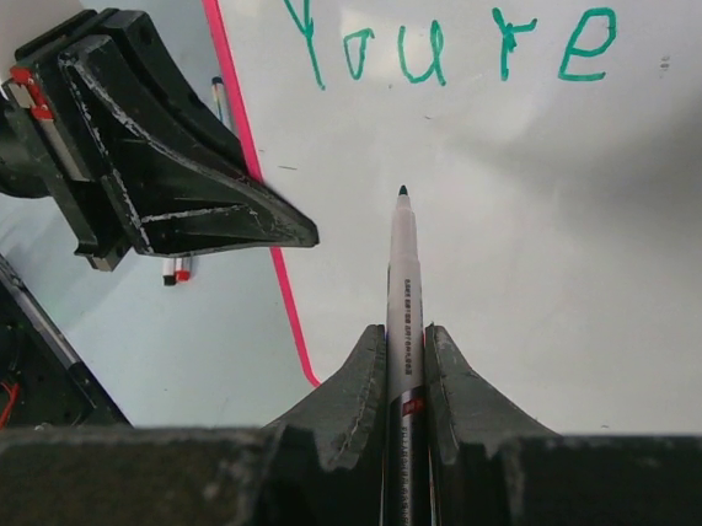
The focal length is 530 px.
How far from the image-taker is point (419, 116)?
20.8 cm

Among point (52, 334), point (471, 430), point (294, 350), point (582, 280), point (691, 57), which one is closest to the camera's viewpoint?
point (471, 430)

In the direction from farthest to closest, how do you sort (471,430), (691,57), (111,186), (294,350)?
1. (294,350)
2. (111,186)
3. (691,57)
4. (471,430)

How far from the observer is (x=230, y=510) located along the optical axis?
0.032 meters

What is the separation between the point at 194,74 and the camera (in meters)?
0.473

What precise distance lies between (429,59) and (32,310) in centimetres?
43.5

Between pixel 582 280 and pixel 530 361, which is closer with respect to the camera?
pixel 582 280

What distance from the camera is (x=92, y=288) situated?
18.51 inches

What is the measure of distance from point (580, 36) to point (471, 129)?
51mm

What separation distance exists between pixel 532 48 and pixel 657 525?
177 mm

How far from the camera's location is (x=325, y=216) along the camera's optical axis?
263 mm

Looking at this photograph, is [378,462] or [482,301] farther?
[482,301]

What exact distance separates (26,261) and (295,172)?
0.362 meters

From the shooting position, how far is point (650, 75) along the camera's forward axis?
0.165 m

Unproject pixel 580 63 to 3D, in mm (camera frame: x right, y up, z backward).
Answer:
(78, 68, -172)

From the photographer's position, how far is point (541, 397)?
11.02 inches

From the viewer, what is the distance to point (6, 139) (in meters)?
0.247

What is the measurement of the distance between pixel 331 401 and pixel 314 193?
17.3 centimetres

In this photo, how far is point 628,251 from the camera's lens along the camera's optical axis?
20.7cm

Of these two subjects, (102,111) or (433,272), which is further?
(433,272)

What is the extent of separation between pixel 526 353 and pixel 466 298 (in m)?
0.045

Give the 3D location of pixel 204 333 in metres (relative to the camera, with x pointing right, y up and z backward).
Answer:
(-0.113, -0.056, -0.427)

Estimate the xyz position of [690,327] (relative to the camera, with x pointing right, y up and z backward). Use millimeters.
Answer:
(150, -28, -217)
